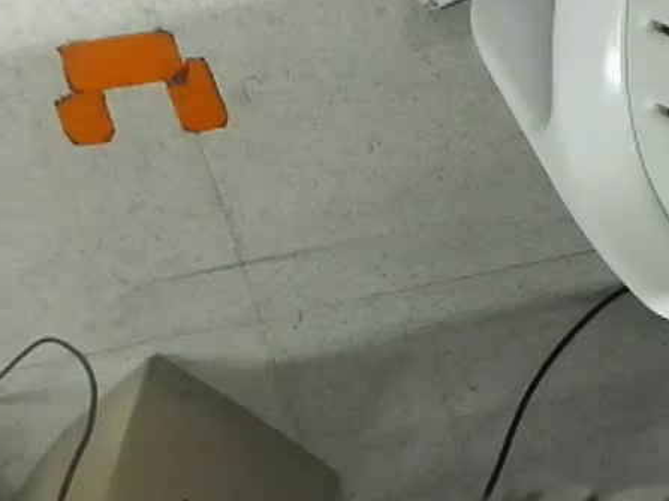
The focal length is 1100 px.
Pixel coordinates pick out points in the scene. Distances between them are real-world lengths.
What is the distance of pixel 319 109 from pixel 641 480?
0.620m

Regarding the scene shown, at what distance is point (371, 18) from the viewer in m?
1.113

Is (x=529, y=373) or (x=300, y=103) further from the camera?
(x=529, y=373)

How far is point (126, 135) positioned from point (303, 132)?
0.561 ft

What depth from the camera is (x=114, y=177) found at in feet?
3.921

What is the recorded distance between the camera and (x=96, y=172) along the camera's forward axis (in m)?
1.195

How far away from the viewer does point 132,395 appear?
121.9 cm

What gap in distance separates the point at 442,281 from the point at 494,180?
5.27 inches

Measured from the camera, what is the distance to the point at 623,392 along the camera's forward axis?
1.289 m

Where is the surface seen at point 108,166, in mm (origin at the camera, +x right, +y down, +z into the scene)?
(-219, -81, 1191)

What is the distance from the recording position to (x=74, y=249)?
1232 mm

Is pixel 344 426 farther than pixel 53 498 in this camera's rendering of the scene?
Yes

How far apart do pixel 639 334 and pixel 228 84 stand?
1.746 ft

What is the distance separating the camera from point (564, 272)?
122.2 centimetres

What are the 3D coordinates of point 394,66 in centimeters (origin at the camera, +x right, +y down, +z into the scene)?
(6.3, -18.3, 113.2)

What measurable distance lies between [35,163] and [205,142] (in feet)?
0.546

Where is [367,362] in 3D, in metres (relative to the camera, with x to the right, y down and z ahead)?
(0.038, 0.129, 1.281)

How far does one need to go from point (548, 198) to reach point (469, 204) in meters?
0.086

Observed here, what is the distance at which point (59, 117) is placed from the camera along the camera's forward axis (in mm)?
1172

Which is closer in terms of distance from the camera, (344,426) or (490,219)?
(490,219)

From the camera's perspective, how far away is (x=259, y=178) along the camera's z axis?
118.9cm
